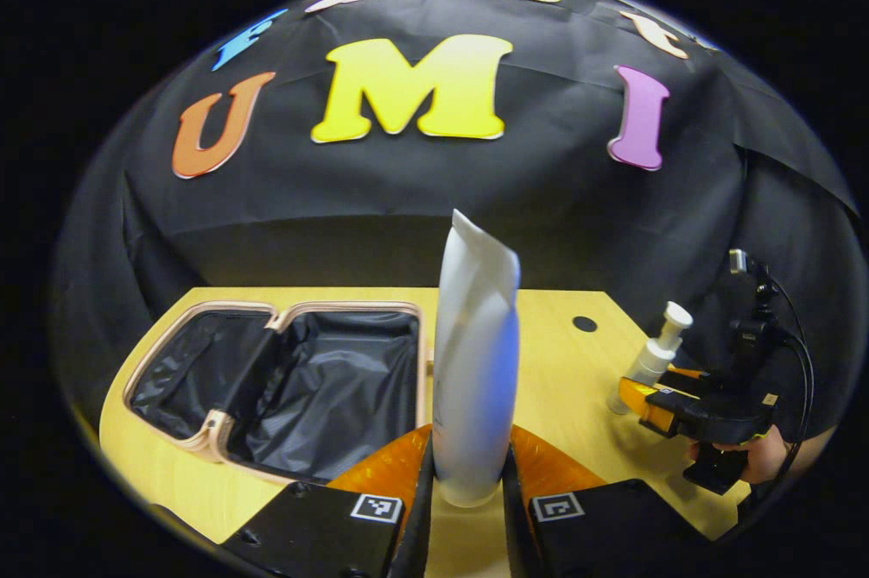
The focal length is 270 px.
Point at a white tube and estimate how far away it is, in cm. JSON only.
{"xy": [480, 267], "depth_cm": 8.2}
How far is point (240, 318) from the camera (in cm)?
33.2
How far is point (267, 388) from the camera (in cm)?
25.5
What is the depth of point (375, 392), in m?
0.313
